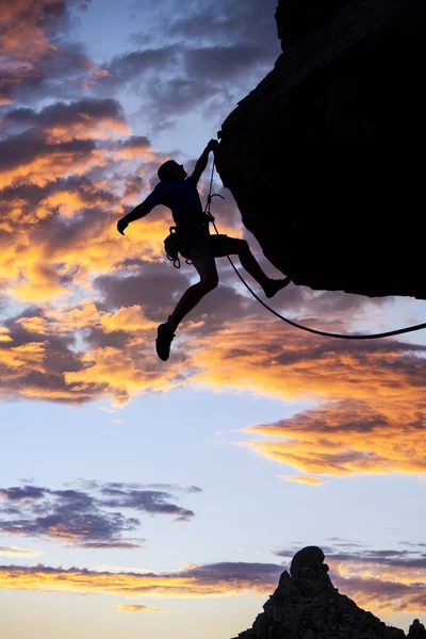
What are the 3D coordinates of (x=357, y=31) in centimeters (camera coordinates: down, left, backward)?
(-326, -163, -915)

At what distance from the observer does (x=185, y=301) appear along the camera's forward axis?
1125 centimetres

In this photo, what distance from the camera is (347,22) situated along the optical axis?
966 cm

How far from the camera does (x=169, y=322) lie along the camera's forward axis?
11.4 meters

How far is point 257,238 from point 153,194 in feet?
5.82

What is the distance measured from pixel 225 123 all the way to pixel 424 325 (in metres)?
3.97

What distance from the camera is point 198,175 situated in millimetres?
11672

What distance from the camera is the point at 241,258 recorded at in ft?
40.0

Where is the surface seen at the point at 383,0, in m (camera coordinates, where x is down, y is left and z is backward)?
(-3.58, -1.92, -9.09)

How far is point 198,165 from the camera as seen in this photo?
38.3ft

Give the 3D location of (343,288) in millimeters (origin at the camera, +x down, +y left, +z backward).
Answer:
(-478, -1983, -12305)

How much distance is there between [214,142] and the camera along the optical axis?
1166 cm

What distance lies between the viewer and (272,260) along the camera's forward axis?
40.7ft

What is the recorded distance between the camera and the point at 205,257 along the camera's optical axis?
11.4 m
